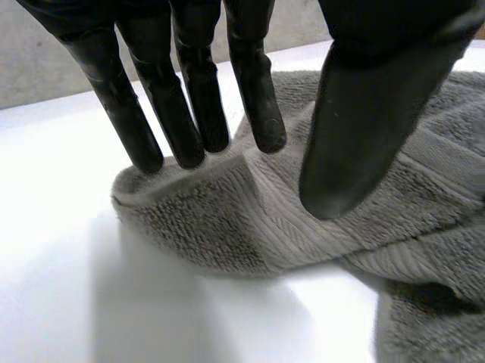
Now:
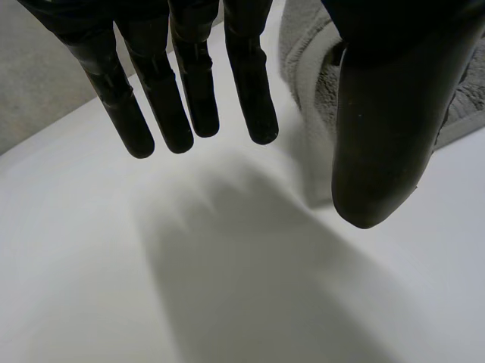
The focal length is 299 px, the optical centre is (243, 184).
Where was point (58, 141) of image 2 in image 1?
out of view
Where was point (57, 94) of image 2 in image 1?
out of view
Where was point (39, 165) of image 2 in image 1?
out of view
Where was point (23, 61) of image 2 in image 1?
out of view
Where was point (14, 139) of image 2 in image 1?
out of view
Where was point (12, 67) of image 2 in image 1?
out of view
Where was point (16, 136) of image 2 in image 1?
out of view
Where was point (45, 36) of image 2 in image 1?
out of view
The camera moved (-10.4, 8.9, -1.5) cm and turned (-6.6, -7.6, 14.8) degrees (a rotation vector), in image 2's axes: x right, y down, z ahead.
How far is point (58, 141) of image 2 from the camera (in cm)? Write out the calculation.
Same point in image 1: out of view, so can't triangulate
Depth by eye ≈ 51.9 cm
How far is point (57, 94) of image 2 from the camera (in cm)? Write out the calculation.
Same point in image 1: out of view, so can't triangulate
Depth by eye ≈ 59.5 cm
